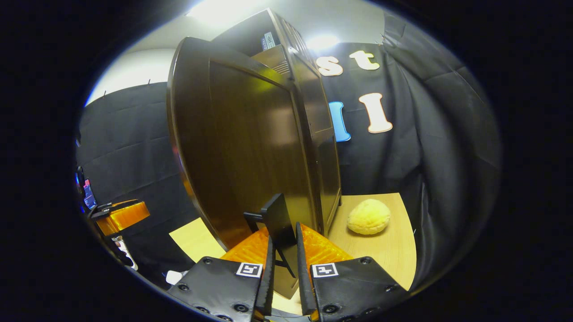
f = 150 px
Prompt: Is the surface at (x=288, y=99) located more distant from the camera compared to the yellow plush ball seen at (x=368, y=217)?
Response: No.

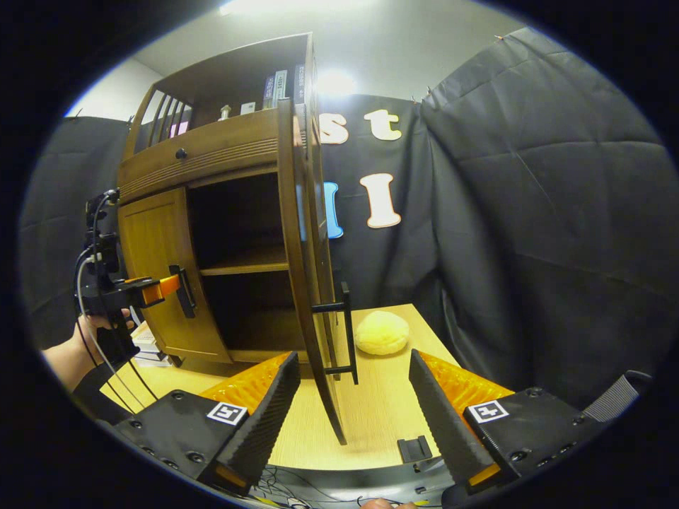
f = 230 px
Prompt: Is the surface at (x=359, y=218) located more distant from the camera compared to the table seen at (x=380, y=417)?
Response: Yes.

